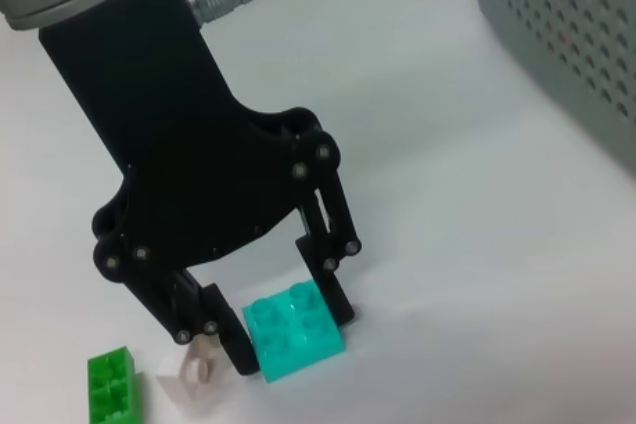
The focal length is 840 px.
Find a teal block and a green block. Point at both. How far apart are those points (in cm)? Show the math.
Teal block: pixel (295, 334), depth ≈ 31.6 cm
Green block: pixel (112, 390), depth ≈ 31.5 cm
Gap across the image ≈ 7.1 cm
Depth gap = 31.6 − 31.5 = 0.1 cm
Total distance = √(gap across the image² + depth gap²) = √(7.1² + 0.1²) = 7.1 cm
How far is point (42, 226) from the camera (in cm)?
42.4
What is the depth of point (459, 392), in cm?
29.0
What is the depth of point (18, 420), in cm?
33.3
